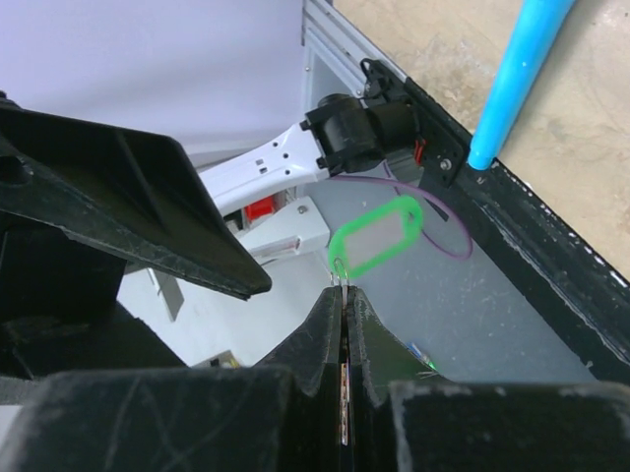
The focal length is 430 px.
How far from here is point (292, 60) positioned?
2.526 feet

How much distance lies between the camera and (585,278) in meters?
0.40

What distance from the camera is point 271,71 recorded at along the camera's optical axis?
76.7cm

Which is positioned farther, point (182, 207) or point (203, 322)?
point (203, 322)

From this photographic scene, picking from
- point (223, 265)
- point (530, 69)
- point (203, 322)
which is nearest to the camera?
point (223, 265)

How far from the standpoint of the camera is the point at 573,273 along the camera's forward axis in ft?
1.35

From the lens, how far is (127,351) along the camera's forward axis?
0.17 m

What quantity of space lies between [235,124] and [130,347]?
698 mm

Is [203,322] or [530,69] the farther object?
[203,322]

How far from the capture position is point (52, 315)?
0.587 ft

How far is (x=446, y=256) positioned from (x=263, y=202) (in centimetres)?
86.0

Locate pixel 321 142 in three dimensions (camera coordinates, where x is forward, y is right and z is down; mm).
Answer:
(487, 8, -106)

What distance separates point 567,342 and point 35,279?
0.48 metres

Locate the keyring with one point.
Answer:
[342,278]

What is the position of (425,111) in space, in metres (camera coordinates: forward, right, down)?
(0.518, 0.137, -0.153)

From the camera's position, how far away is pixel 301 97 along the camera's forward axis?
2.771 ft

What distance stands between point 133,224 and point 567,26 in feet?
1.22

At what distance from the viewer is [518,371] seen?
1.757 ft
